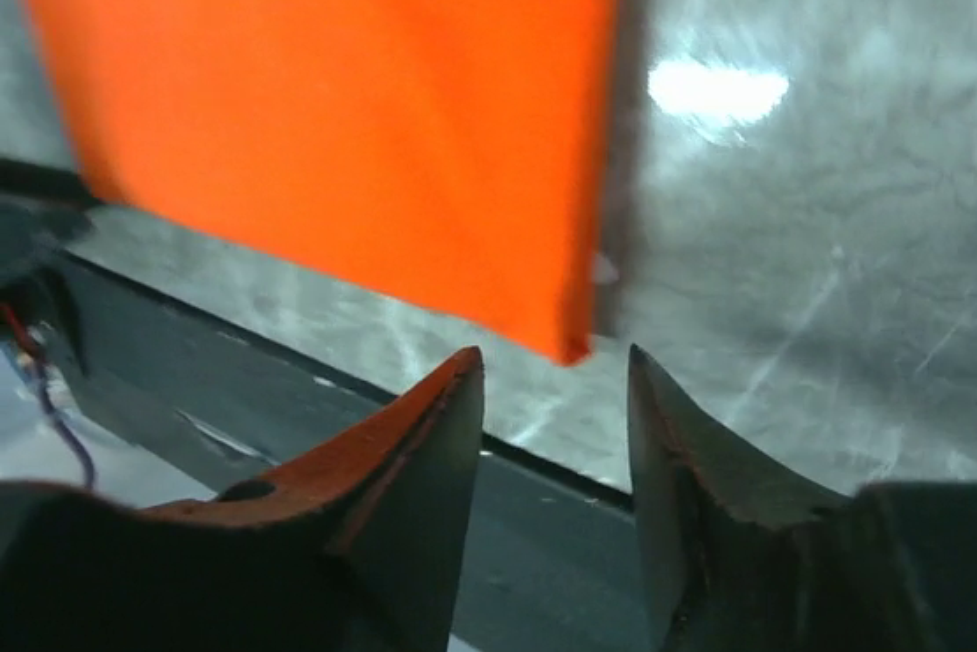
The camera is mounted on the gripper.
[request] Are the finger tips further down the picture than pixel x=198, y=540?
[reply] No.
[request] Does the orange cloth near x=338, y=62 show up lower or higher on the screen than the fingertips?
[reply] In the picture, the orange cloth near x=338, y=62 appears higher than the fingertips.
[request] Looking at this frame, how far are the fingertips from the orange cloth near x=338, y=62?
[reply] About 10.0 cm from the orange cloth.
